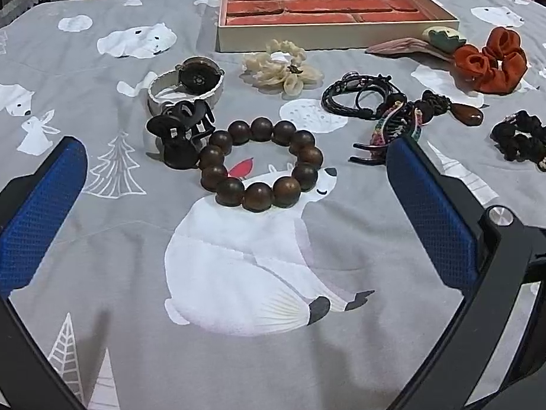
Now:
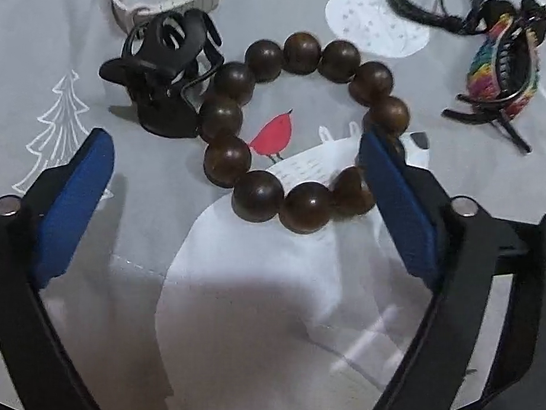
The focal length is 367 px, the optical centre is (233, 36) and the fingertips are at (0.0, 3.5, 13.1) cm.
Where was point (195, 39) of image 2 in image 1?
[199, 112]
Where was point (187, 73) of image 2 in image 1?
[193, 131]
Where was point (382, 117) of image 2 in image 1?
[304, 157]
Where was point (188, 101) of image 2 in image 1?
[193, 144]
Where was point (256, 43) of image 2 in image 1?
[234, 122]
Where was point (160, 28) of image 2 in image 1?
[180, 108]
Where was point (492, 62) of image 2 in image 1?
[382, 127]
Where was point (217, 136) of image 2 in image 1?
[209, 163]
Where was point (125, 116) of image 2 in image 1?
[155, 158]
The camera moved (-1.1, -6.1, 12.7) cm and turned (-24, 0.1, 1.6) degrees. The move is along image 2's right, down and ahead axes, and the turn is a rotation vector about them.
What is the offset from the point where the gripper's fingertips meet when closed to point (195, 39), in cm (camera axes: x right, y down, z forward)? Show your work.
Match in image 1: (199, 112)
Lens distortion: small
Without the rotation = (199, 112) rotated by (24, -0.1, -1.6) degrees = (198, -43)
Disparity in y = -43 - 39 = -82 px
Pixels from centre = -43 - 36 = -79 px
Depth = (focal length * move down - pixels from centre * move ahead) / disparity = (367 * (-6.1) - (-79) * 12.7) / (-82) = (-2238.7 - (-1003.3)) / (-82) = -1235.4 / (-82) = 15.1 cm
Right of the camera = (x - centre x) * depth / focal length = (195 - 233) * 15.1 / 367 = -1.6 cm
Down from the camera = (y - centre y) * depth / focal length = (39 - 36) * 15.1 / 367 = 0.1 cm
Offset = (right, down, depth) - fingertips = (-1.6, 0.1, 15.1) - (0.0, 3.5, 13.1) = (-1.6, -3.4, 2.0) cm
Between the fingers? no
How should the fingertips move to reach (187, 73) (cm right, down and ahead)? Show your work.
Match in image 1: (193, 131)
Lens distortion: small
Without the rotation = (193, 131) rotated by (24, -0.1, -1.6) degrees = (194, -24)
Disparity in y = -24 - 73 = -97 px
Pixels from centre = -24 - 36 = -60 px
Depth = (focal length * move down - pixels from centre * move ahead) / disparity = (367 * (-6.1) - (-60) * 12.7) / (-97) = (-2238.7 - (-762)) / (-97) = -1476.7 / (-97) = 15.2 cm
Right of the camera = (x - centre x) * depth / focal length = (187 - 233) * 15.2 / 367 = -1.9 cm
Down from the camera = (y - centre y) * depth / focal length = (73 - 36) * 15.2 / 367 = 1.5 cm
Offset = (right, down, depth) - fingertips = (-1.9, 1.5, 15.2) - (0.0, 3.5, 13.1) = (-1.9, -2.0, 2.1) cm
Between the fingers? no
